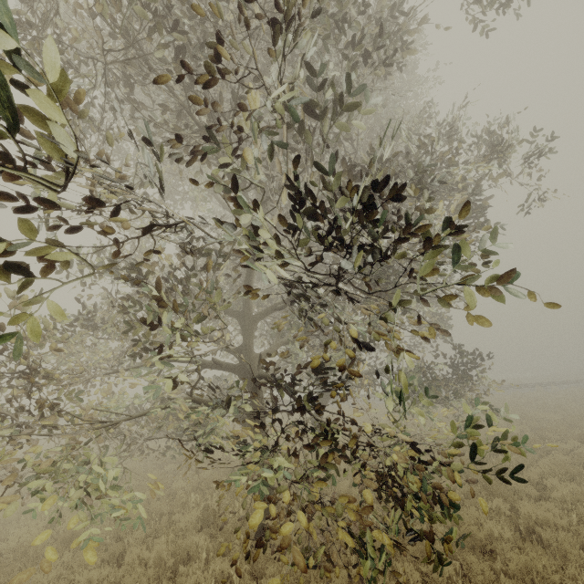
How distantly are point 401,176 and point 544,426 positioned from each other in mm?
15736

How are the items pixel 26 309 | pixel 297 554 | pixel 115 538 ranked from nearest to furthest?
pixel 297 554 → pixel 26 309 → pixel 115 538

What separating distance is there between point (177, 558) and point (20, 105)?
24.9 feet

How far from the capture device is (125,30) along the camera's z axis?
3.73 metres

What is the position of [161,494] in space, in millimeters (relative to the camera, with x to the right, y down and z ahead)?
(-1698, 2639, 3812)

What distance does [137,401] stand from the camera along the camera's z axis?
496 centimetres

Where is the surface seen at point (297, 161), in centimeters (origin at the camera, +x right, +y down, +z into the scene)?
(4, -88, 197)

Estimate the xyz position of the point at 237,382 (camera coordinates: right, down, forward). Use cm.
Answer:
(-76, 127, 409)

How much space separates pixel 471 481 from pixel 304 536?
5177 millimetres

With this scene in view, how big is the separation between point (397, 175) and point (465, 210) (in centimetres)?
344

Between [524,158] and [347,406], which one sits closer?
[524,158]

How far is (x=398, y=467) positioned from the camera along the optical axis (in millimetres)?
3559

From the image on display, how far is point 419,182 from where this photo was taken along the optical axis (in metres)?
4.80

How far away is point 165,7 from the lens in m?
3.22

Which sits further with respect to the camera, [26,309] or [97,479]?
[26,309]

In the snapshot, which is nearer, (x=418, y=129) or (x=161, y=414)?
(x=161, y=414)

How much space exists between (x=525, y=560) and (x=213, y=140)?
789 cm

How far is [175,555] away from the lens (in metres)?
5.69

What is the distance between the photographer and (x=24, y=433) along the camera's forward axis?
3844 millimetres

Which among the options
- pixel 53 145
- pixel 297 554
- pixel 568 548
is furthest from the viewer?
pixel 568 548

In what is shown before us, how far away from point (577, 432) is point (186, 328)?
1649 centimetres

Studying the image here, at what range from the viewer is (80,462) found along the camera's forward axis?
4.95m

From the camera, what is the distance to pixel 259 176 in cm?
275
